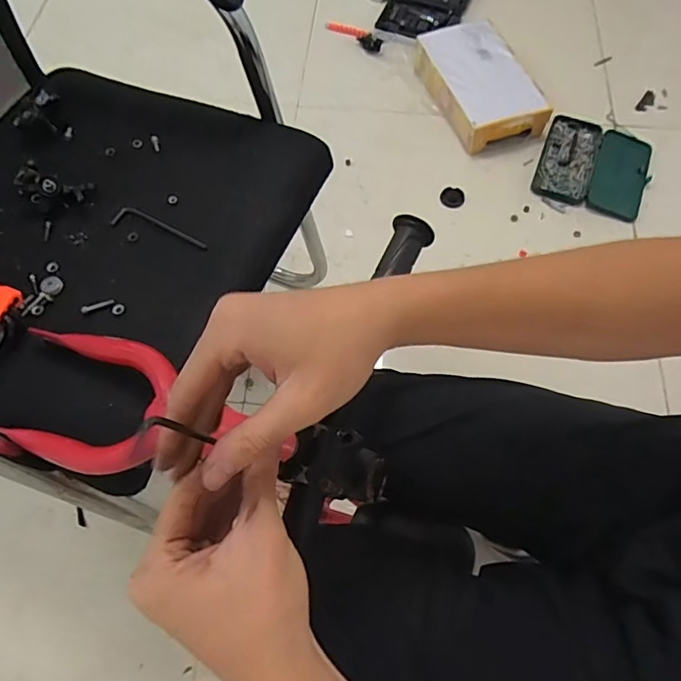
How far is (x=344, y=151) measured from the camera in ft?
3.951

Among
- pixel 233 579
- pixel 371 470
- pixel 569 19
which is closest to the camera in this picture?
pixel 233 579

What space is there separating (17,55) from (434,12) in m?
1.115

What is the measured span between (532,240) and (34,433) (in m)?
1.034

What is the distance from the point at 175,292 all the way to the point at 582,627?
18.78 inches

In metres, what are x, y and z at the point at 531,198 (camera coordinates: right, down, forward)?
(0.437, -0.326, 1.177)

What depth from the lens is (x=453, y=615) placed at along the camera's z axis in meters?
0.399

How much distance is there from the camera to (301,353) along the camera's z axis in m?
0.249

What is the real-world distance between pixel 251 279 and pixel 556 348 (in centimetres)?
35.3

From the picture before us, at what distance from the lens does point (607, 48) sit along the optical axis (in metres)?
1.753

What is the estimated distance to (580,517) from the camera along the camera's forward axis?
1.351 feet

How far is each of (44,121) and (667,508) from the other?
30.59 inches

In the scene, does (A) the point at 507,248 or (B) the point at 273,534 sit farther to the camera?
(A) the point at 507,248

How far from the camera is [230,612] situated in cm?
24.3

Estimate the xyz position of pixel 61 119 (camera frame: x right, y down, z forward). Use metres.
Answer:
(-0.356, -0.282, 0.655)

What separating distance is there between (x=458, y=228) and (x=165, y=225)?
733 millimetres

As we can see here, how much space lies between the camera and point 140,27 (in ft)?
4.267

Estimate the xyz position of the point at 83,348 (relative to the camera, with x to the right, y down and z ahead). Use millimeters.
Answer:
(-245, 7, 490)

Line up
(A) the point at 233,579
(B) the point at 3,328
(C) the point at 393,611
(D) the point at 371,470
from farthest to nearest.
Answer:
(B) the point at 3,328
(C) the point at 393,611
(D) the point at 371,470
(A) the point at 233,579

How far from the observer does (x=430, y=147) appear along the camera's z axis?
1.231 metres

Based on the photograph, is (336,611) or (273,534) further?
(336,611)

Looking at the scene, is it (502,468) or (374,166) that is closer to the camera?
(502,468)

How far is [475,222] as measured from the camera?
45.13 inches
